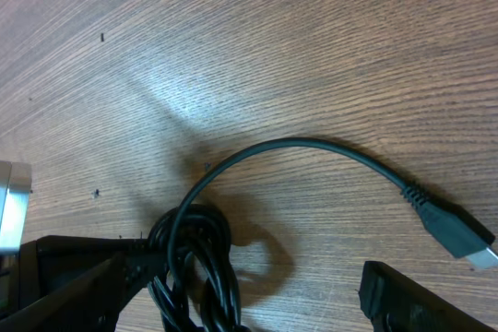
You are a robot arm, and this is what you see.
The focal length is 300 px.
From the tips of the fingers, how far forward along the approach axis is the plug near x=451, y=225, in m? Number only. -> 0.050
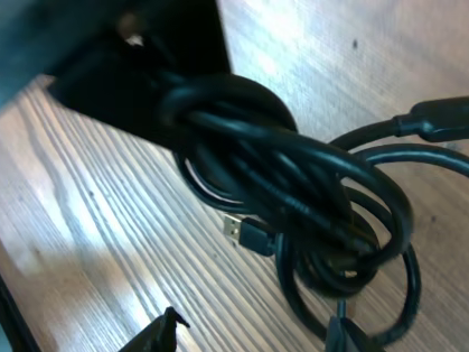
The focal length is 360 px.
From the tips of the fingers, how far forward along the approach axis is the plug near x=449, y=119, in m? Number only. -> 0.081
